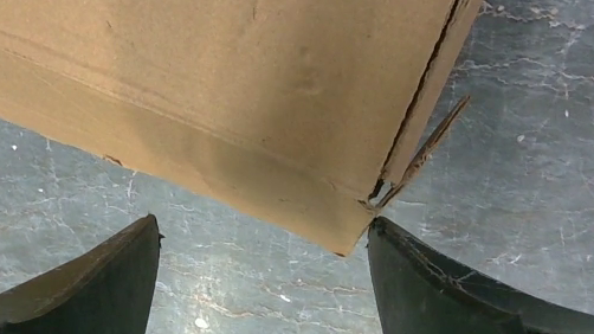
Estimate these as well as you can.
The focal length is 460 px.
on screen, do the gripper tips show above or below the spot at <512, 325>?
above
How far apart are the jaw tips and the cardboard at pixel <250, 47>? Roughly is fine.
0.06 m
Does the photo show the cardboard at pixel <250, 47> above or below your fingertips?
above
